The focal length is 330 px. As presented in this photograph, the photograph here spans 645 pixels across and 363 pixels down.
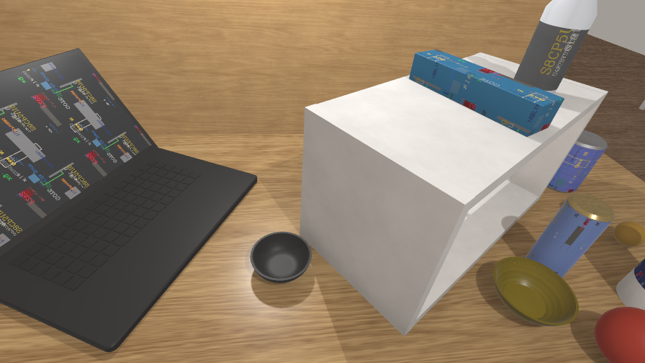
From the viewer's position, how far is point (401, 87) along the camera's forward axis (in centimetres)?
45.4

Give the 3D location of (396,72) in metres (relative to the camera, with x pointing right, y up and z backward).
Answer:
(0.210, 0.310, -0.927)

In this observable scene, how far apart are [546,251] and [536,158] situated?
20.6 cm

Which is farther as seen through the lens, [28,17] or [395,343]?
[28,17]

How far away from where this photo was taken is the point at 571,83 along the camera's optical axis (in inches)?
20.30

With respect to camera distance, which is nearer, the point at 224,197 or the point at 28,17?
the point at 224,197

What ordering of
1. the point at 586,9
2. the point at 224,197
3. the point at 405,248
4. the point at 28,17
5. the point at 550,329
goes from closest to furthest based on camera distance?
the point at 405,248 < the point at 586,9 < the point at 550,329 < the point at 224,197 < the point at 28,17

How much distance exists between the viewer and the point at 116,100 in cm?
61.7

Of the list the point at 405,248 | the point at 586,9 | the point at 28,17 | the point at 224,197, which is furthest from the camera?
the point at 28,17

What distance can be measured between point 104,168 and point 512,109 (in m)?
0.63

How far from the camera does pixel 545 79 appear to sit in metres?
0.43

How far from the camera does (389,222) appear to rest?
34.5 centimetres

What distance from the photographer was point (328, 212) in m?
0.43

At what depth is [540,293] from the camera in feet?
1.51

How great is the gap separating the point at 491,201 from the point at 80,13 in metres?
0.97

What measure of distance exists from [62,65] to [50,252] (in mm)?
318

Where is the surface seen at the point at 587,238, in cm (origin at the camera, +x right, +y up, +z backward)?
(34.2, -7.4, -42.1)

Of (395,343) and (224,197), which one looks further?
(224,197)

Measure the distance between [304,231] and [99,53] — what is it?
0.71m

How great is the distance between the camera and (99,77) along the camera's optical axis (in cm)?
59.9

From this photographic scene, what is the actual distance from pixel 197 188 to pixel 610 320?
609 millimetres

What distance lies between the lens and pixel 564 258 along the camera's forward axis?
44.9cm

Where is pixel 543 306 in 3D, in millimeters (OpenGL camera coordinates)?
(303, -171, -446)
